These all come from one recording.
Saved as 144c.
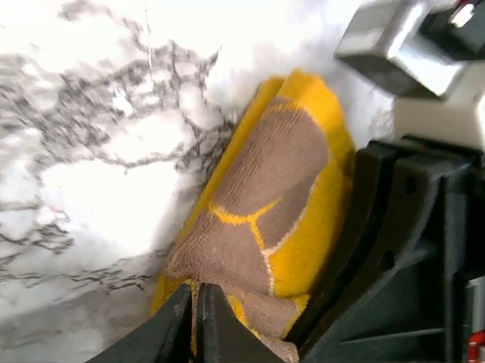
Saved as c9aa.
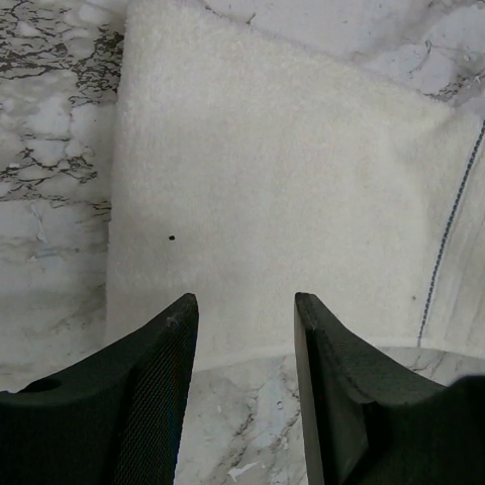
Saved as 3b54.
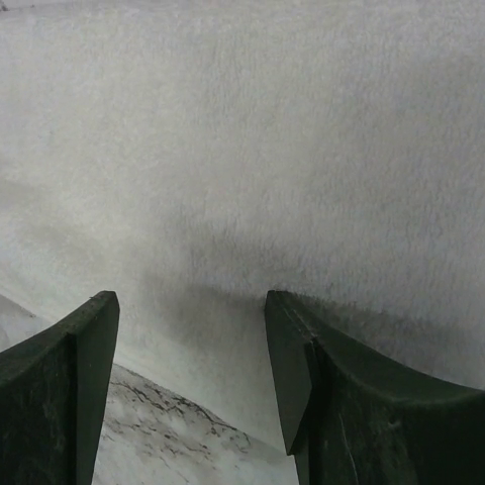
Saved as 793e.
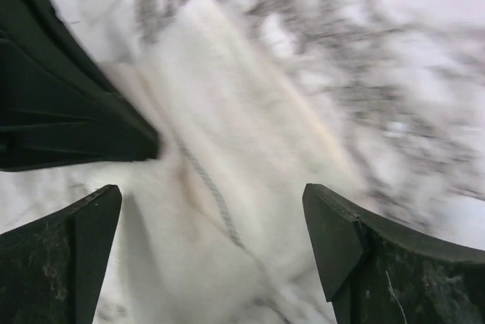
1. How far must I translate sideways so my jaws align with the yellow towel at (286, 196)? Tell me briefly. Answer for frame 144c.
About 1.6 inches to the right.
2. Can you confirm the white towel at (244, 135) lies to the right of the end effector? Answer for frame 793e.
Yep.
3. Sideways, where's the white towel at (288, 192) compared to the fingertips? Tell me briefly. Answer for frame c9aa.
About 0.8 inches to the right, I think.
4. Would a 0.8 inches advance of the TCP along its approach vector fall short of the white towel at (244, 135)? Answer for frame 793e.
Yep.
